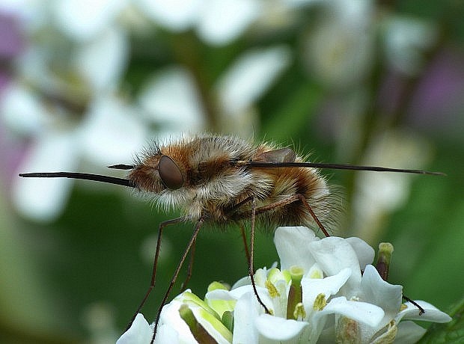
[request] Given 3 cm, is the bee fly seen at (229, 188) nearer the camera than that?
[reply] Nope.
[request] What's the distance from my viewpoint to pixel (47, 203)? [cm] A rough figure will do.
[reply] Pixel (47, 203) is at a depth of 10 cm.
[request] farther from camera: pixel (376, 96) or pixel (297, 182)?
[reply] Comparing pixel (376, 96) with pixel (297, 182), the object at greater depth is pixel (376, 96).
